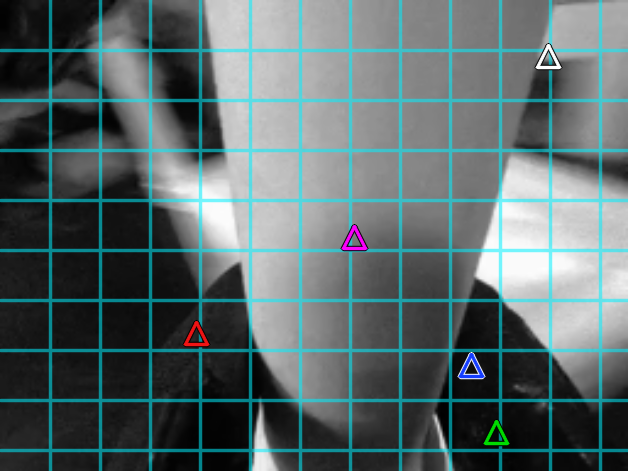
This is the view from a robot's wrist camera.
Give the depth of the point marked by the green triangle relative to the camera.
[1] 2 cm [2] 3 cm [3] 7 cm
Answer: 3
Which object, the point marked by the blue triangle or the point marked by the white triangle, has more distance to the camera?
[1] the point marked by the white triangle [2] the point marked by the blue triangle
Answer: 1
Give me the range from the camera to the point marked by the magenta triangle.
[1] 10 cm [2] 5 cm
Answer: 2
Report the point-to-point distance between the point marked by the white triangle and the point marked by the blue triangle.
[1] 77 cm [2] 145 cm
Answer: 1
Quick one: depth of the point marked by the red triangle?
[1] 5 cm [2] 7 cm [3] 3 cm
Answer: 2
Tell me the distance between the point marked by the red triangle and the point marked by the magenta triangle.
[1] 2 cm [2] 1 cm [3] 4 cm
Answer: 3
